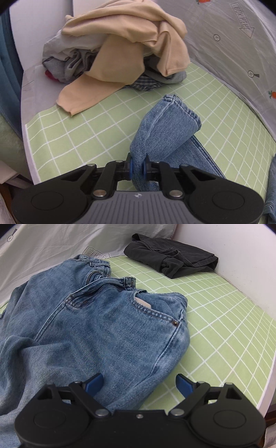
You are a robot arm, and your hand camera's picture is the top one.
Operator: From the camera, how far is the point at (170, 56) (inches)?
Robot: 9.3 inches
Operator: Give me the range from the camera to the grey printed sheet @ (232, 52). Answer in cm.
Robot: 33.6 centimetres
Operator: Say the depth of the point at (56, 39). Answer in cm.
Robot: 23.3 centimetres
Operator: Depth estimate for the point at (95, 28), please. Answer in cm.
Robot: 17.7 centimetres
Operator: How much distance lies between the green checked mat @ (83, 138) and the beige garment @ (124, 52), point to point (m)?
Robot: 0.191 metres
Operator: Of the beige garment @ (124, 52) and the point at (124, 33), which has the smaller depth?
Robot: the point at (124, 33)
